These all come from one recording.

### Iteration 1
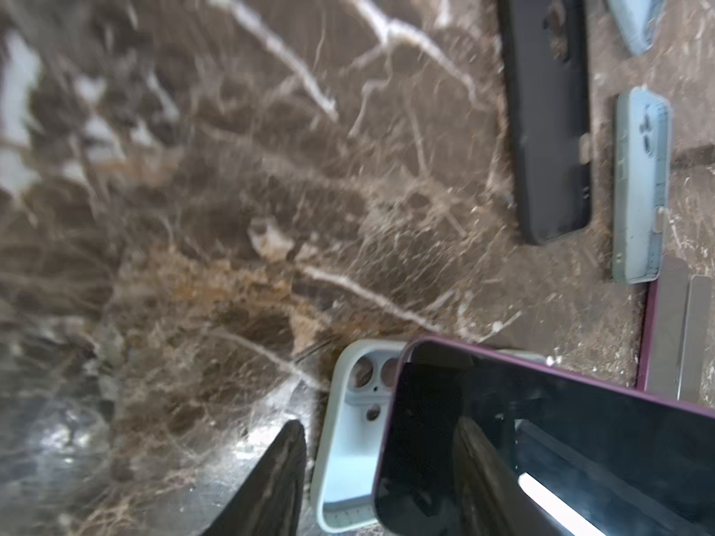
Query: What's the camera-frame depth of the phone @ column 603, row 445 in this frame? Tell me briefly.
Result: Approximately 96 millimeters.
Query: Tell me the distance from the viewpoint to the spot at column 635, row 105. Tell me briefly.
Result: Estimated at 232 millimeters.
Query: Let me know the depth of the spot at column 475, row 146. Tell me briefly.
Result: It's about 162 millimeters away.

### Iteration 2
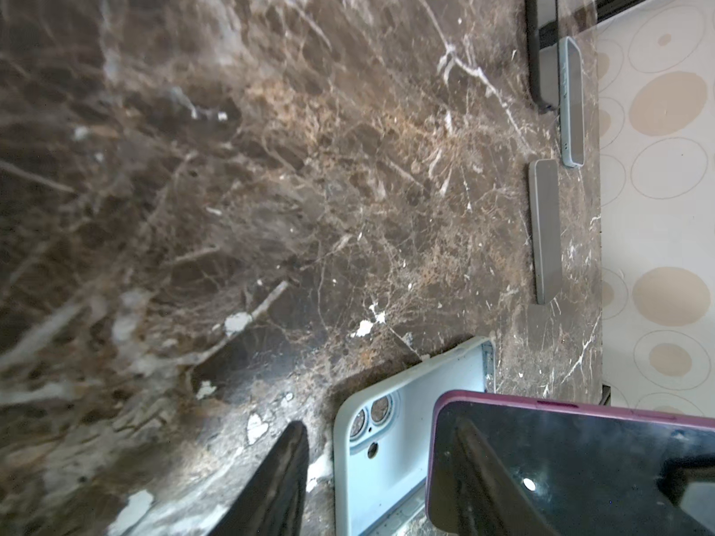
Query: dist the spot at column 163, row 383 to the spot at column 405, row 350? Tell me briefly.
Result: Around 118 millimeters.
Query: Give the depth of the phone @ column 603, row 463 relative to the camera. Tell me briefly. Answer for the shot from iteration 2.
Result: That's 127 millimeters.
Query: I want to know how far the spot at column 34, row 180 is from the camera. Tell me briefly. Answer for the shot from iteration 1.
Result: About 89 millimeters from the camera.
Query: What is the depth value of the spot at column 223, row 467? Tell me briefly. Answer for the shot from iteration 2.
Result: It's 112 millimeters away.
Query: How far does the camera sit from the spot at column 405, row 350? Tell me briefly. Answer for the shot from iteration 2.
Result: About 176 millimeters.
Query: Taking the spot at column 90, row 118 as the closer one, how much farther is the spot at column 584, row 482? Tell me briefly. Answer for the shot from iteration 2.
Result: Estimated 40 millimeters.
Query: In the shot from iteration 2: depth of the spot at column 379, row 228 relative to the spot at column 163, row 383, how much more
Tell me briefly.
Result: 62 millimeters behind.
